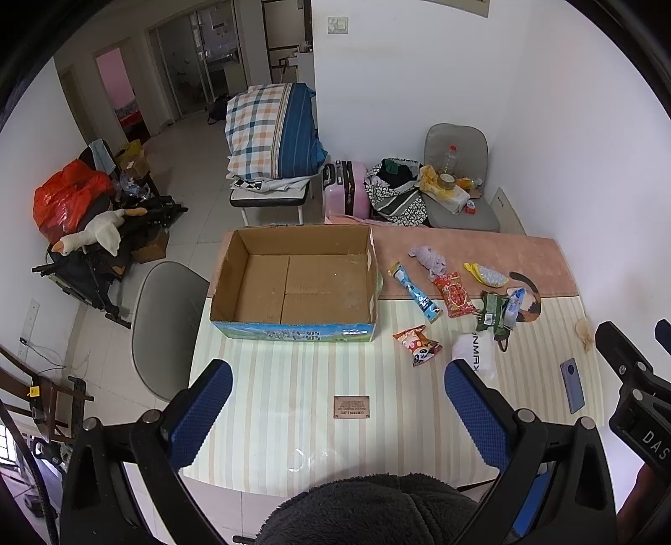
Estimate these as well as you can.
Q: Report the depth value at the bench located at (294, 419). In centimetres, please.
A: That's 46.8 cm.
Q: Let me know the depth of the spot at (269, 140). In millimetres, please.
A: Looks like 1102 mm.
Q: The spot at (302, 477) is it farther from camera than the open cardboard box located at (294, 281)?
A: no
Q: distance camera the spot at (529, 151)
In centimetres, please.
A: I'd estimate 78.0 cm.
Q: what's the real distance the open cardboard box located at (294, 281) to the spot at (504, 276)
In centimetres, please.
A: 56.4 cm
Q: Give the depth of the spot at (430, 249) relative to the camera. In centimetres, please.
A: About 63.6 cm.
